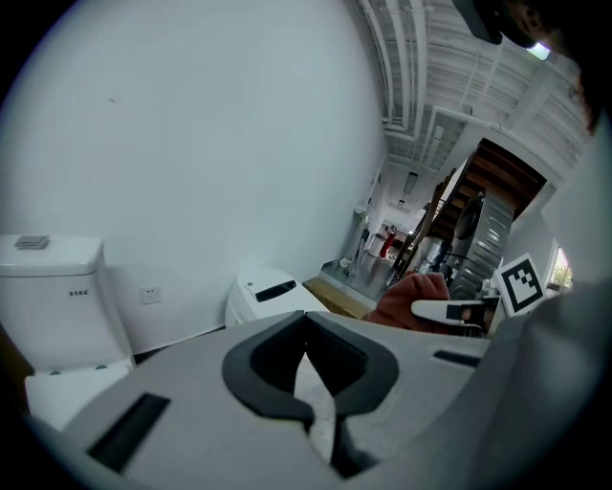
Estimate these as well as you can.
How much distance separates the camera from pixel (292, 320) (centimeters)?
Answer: 9.4
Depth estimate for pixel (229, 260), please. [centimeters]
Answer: 65.0
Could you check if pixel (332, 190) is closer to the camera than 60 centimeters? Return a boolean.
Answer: False
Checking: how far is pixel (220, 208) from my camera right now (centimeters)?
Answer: 51.3
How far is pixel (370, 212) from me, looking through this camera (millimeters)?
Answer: 1980
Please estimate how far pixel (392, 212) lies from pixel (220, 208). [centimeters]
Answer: 497.6
